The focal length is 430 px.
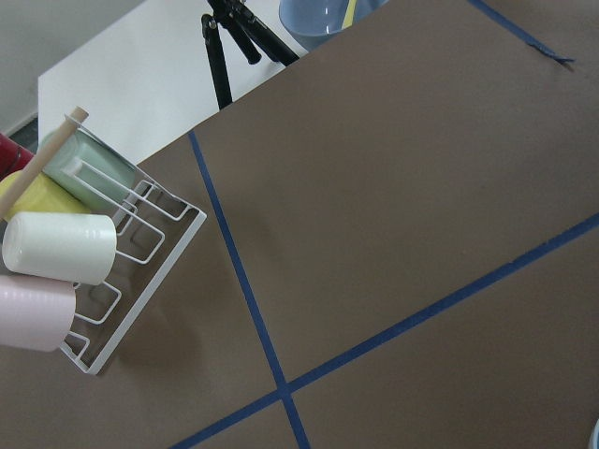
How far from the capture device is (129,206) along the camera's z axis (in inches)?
23.38

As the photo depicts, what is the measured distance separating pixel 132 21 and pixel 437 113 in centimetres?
91.7

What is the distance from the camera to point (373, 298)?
1.351ft

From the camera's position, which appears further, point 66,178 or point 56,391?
point 56,391

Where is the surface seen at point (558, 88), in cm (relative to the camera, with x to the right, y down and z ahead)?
(25.8, -13.8, 43.2)

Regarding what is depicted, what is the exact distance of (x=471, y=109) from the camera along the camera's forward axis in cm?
46.0

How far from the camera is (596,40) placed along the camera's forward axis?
1.439 ft

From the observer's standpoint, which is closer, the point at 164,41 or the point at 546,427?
the point at 546,427

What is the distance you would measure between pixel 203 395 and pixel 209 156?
12.01 inches

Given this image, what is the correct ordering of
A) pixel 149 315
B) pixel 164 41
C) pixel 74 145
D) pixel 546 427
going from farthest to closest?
pixel 164 41 → pixel 149 315 → pixel 74 145 → pixel 546 427

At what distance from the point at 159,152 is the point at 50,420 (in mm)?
366

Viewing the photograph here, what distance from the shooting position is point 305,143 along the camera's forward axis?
0.531 m

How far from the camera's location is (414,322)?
0.388 metres

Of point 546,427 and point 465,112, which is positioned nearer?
point 546,427

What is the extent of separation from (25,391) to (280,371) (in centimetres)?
34.2

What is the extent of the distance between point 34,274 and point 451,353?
389mm

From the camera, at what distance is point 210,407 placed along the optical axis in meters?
0.427

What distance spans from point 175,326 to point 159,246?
108 mm

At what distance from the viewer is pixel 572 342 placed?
1.098 feet

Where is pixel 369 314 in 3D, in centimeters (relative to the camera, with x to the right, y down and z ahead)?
(6.5, 8.3, 40.7)

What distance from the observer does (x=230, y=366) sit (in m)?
0.439

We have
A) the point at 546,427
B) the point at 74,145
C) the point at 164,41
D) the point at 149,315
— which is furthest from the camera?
the point at 164,41

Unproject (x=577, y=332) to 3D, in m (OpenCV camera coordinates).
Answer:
(0.216, 0.083, 0.336)
